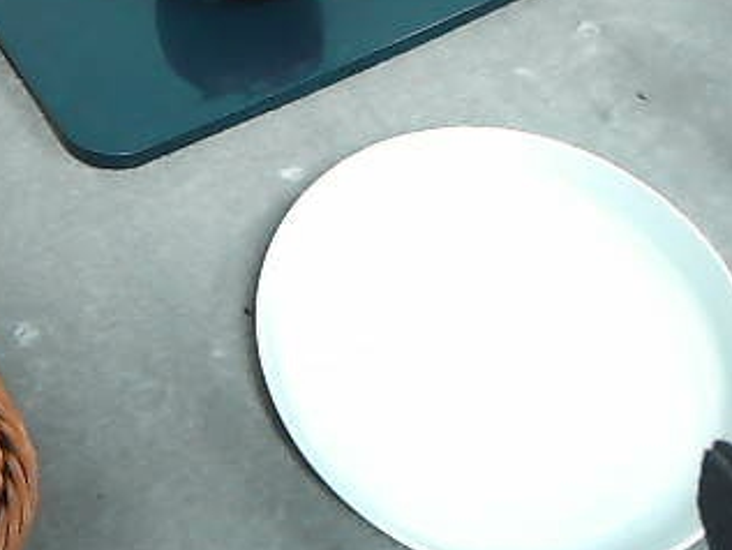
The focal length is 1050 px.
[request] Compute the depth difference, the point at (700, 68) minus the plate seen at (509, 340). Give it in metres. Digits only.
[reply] 0.103
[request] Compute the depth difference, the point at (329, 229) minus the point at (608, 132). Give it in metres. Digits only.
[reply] -0.063
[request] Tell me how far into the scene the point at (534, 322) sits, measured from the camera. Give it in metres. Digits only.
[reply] 0.402
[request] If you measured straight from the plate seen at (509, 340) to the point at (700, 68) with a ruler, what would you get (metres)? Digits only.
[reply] 0.191
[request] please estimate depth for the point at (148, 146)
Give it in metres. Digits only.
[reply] 0.416
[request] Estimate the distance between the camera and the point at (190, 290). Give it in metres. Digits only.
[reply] 0.392
